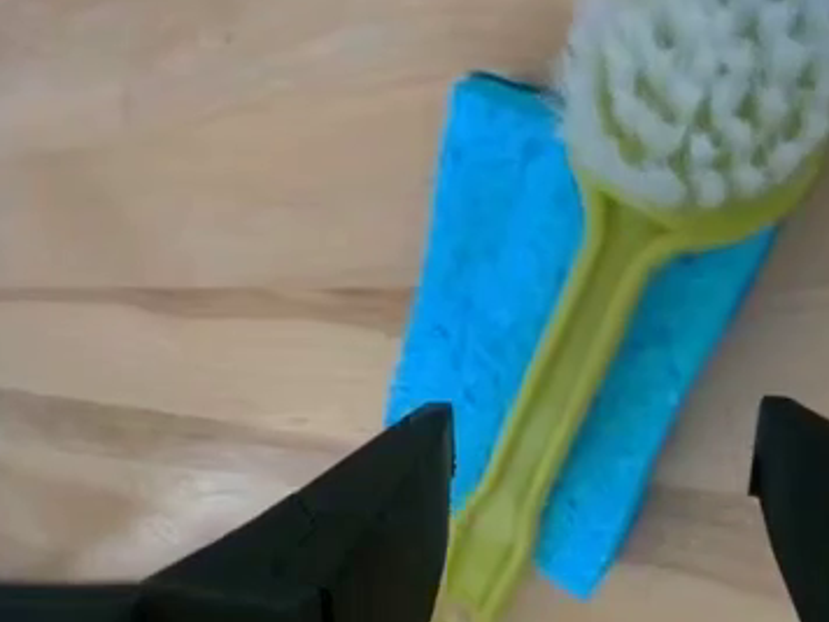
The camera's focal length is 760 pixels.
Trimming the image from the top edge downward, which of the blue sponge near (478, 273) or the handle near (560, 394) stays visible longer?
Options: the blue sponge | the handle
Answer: the handle
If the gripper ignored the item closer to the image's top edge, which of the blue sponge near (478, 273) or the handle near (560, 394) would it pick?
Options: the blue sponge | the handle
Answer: the handle
